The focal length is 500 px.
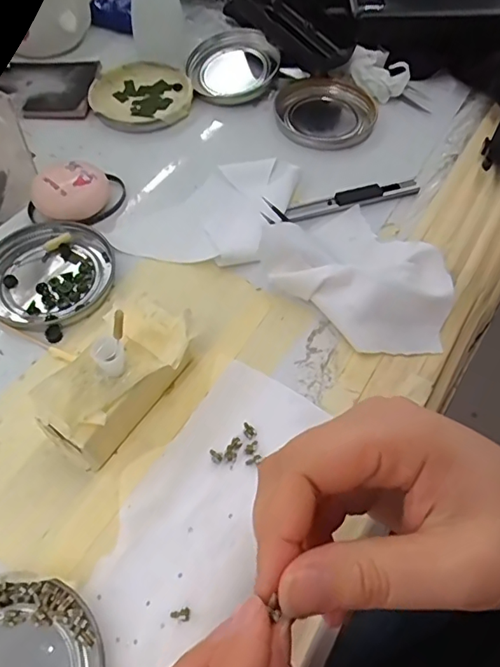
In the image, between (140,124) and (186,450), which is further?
(140,124)

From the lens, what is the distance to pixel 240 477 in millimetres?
247

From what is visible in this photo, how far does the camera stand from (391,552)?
6.00 inches

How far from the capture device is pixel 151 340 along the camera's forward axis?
0.25m

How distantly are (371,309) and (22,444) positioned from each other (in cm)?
19.9

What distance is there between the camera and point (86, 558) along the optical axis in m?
0.23

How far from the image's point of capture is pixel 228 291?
305mm

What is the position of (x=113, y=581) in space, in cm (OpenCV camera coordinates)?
(-6.0, 10.9, 22.2)

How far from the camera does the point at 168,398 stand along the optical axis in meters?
0.27

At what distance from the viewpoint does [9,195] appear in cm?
34.7

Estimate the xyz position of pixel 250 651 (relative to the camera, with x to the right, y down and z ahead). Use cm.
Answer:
(0.0, 8.4, 13.2)

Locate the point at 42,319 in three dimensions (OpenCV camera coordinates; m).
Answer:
(-0.121, -0.008, 0.294)

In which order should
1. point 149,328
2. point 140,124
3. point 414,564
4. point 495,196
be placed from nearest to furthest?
point 414,564 < point 149,328 < point 495,196 < point 140,124

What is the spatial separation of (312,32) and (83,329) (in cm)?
32.3

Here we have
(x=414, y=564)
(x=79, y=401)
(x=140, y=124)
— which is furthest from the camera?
(x=140, y=124)

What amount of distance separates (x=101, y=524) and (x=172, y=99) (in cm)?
32.9

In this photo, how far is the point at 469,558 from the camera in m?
0.15

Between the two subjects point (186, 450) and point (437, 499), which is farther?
point (186, 450)

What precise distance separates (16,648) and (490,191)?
374 mm

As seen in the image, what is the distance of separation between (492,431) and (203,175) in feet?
3.27

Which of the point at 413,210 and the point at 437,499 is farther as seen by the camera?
the point at 413,210

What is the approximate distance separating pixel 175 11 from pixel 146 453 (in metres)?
0.36

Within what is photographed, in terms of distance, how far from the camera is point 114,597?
21.9cm
